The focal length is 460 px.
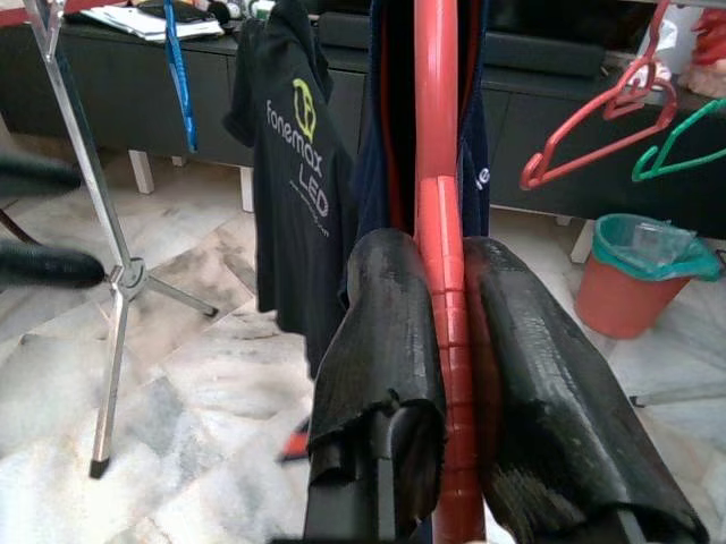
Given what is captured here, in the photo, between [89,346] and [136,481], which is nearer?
[136,481]

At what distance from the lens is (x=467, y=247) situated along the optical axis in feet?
0.291

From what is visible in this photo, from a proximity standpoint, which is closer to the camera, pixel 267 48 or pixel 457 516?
pixel 457 516

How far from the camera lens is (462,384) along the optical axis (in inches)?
2.84

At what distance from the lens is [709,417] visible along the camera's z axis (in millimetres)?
1006

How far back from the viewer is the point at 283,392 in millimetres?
1004

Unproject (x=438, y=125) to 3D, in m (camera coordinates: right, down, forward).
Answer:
(0.015, -0.029, 0.093)

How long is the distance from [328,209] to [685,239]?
35.75 inches

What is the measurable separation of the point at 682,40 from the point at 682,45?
1.4 centimetres

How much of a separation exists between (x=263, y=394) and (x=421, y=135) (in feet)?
3.225

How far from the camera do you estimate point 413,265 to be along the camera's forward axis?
7.9 cm

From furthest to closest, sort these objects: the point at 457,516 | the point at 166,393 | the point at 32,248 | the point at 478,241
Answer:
the point at 166,393, the point at 32,248, the point at 478,241, the point at 457,516

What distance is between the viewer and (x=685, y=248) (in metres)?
1.036

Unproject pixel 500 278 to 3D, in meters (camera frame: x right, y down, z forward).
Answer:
(0.022, 0.002, 0.074)

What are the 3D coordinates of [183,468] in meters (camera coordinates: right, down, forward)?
(-0.349, 0.382, 0.861)

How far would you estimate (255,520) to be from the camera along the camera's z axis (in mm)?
798

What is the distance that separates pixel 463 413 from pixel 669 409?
1190 millimetres

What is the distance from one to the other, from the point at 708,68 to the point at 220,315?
1.361 m

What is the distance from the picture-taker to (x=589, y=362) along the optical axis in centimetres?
6.1

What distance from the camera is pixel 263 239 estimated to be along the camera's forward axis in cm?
76.2

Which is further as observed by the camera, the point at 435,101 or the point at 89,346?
the point at 89,346

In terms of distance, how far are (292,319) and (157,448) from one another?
41.8 centimetres

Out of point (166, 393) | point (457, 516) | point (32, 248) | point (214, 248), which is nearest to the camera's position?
point (457, 516)
